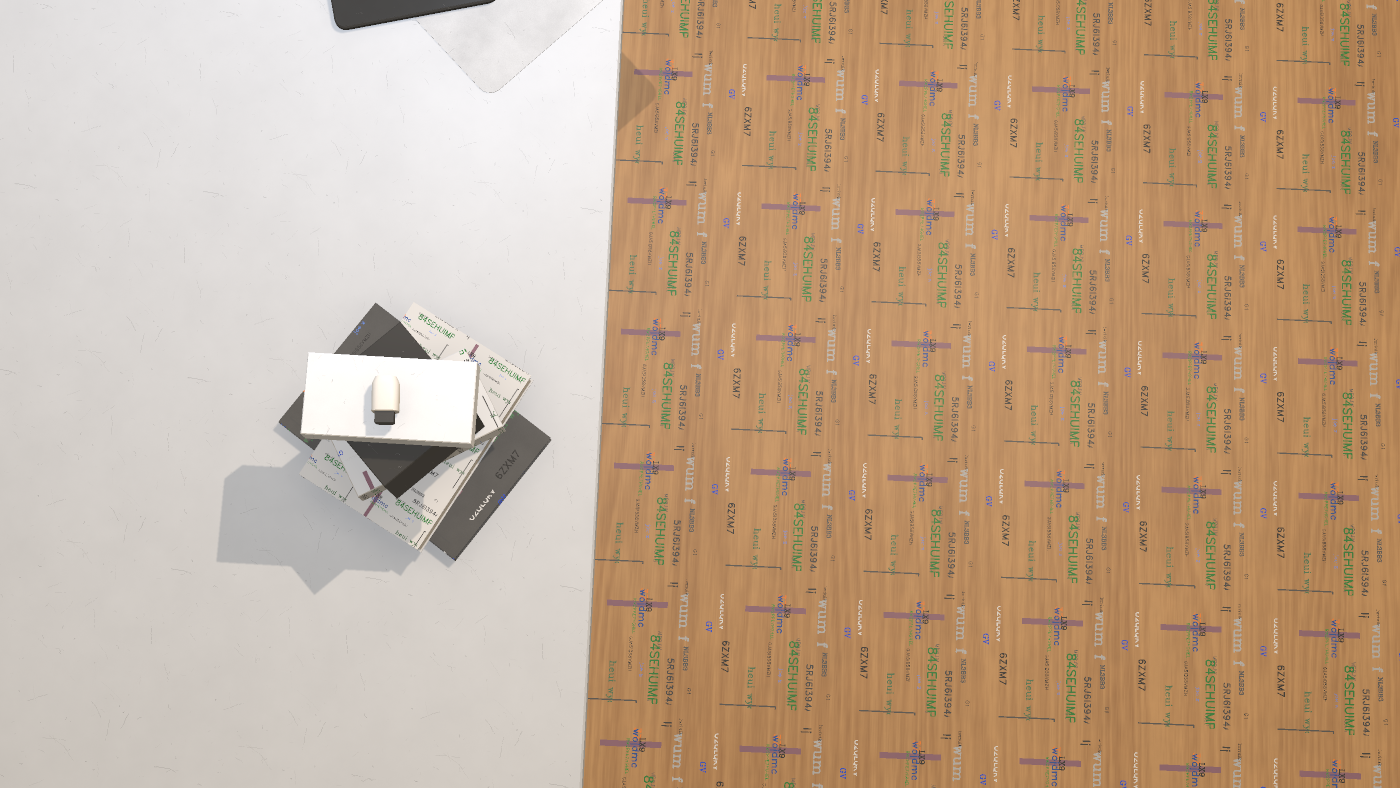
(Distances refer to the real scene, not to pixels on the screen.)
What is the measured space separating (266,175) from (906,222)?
3.401ft

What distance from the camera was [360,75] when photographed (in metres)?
2.074

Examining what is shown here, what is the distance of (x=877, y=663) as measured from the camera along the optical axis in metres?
2.741

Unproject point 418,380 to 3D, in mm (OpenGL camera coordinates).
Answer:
(-239, 11, -1840)

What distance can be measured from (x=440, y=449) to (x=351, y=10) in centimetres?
46.7

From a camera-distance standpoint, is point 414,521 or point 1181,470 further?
point 1181,470

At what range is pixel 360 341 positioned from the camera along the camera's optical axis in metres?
2.016

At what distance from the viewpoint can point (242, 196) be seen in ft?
6.736

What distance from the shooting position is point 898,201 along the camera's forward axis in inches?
111.94

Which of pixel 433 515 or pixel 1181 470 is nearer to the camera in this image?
pixel 433 515

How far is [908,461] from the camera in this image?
278.5 cm

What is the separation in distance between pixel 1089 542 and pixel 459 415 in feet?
3.865

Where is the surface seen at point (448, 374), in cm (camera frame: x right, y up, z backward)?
(-21.3, 1.7, -184.1)

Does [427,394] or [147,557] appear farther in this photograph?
[147,557]

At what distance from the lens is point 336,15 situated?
2074mm

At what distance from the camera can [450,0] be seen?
6.815 ft

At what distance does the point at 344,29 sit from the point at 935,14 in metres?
1.052

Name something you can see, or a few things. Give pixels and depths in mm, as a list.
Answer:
- plug [385, 399]: 1817 mm
